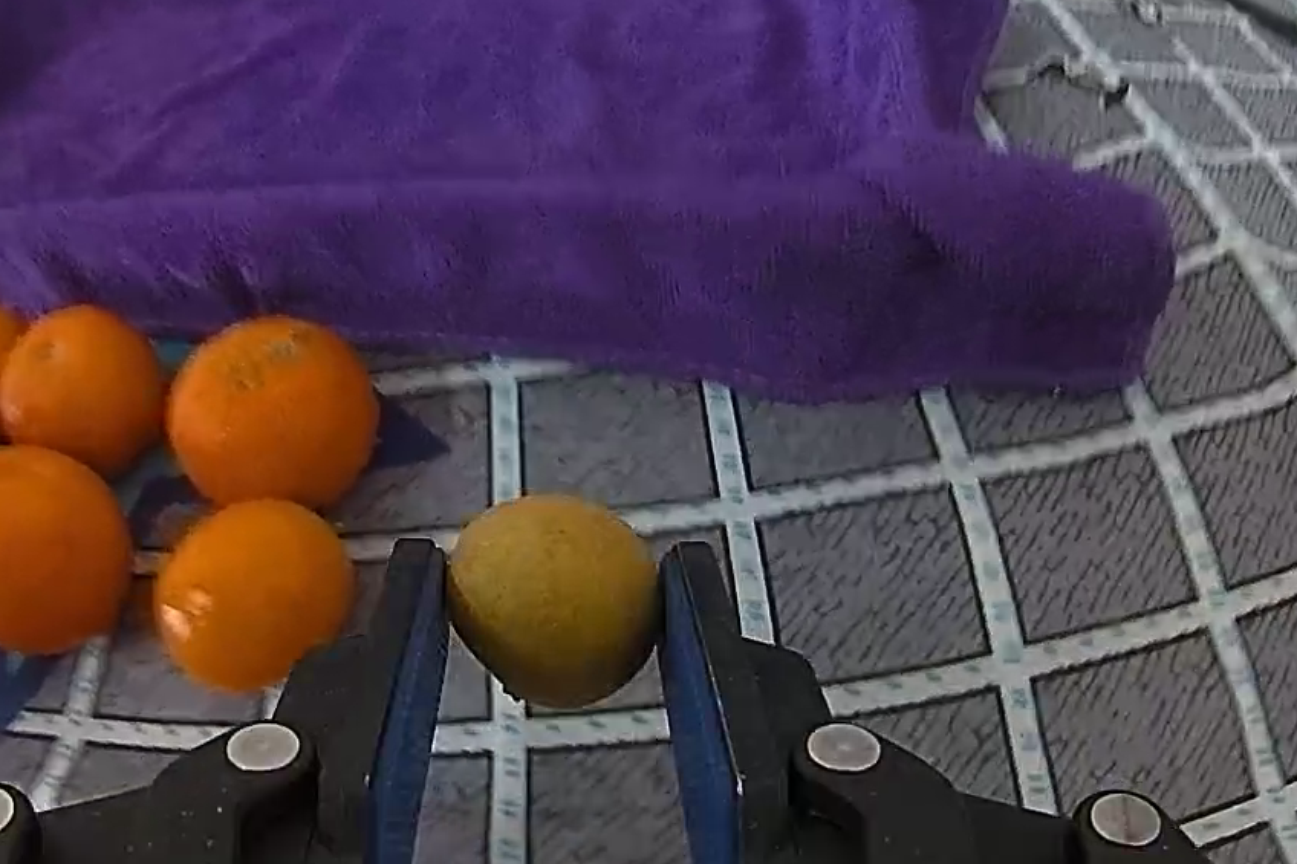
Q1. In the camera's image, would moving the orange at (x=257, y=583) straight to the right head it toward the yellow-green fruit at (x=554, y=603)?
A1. yes

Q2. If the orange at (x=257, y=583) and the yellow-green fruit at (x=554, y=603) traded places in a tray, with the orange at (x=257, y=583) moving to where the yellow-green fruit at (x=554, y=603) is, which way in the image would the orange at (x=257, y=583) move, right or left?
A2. right

